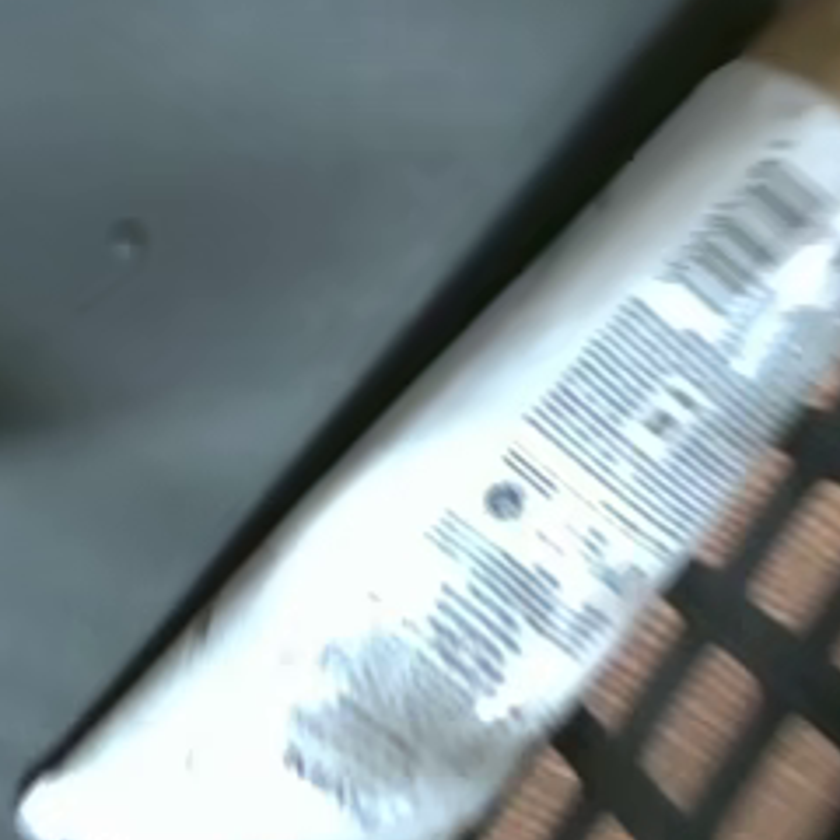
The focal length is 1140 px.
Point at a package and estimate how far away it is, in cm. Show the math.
Location: (278, 785)
Endpoints: (436, 365), (664, 583)
Size in pixels = sqrt((664 - 436)**2 + (583 - 365)**2) = 315 px
Real size ~ 5.7 cm
Depth = focal length * real size / size in pixels = 1140 * 5.7 / 315 = 20.6 cm
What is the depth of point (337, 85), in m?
0.20
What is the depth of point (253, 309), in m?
0.20
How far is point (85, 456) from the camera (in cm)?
19.6
